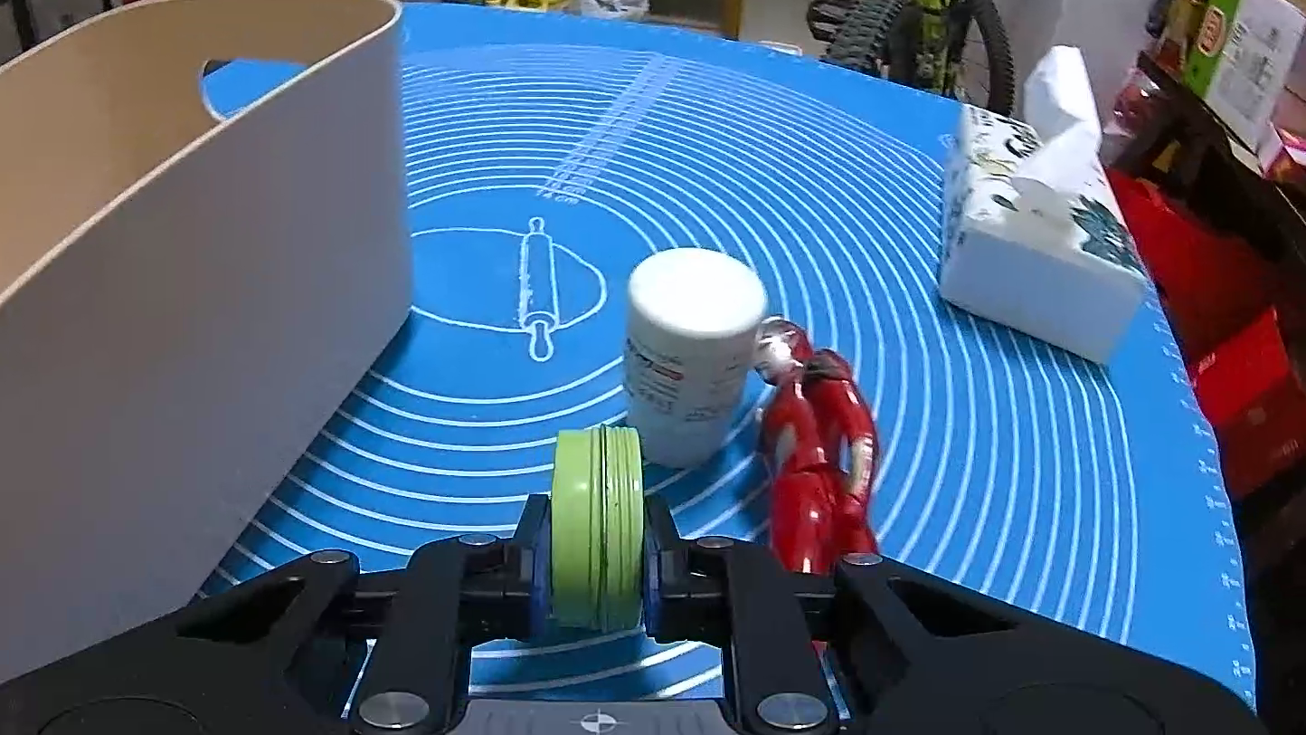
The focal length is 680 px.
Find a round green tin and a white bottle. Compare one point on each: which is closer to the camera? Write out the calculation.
Round green tin: pixel (597, 528), depth ≈ 12.2 cm
White bottle: pixel (693, 378), depth ≈ 17.5 cm
Compare the depths: 12.2 < 17.5
Answer: round green tin
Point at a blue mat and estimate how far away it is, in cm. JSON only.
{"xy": [783, 157], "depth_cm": 34.8}
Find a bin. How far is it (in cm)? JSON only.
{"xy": [105, 302], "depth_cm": 10.1}
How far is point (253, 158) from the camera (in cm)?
12.9
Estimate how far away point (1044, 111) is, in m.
0.250
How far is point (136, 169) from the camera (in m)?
0.259
